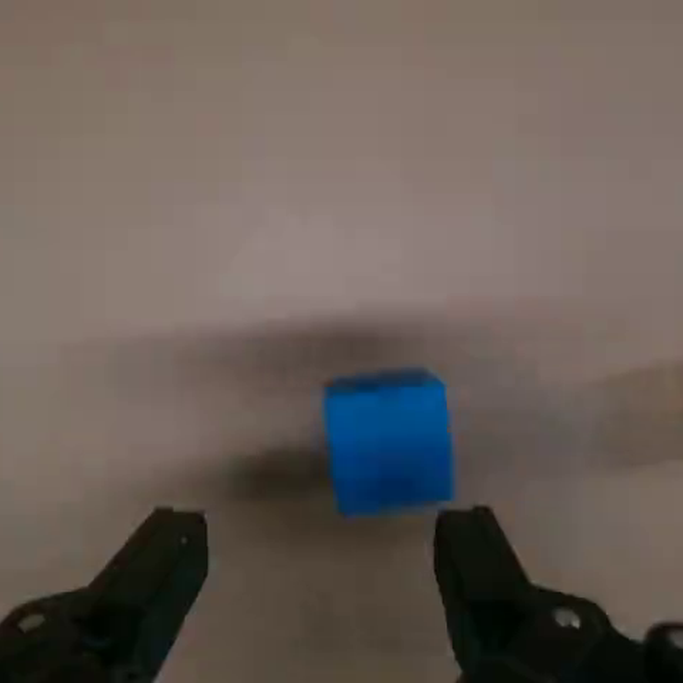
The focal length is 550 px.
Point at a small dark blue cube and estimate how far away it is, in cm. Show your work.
Position in the image: (386, 419)
Edge pixels: (329, 448), (448, 433)
Size in the image = √((448 - 329)² + (448 - 433)²) = 120 px
Physical size ≈ 4.8 cm
Distance = focal length × physical size / size in the image = 550 × 4.8 / 120 = 22.0 cm
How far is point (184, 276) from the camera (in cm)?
26.0
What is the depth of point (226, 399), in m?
0.265
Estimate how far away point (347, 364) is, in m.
0.267
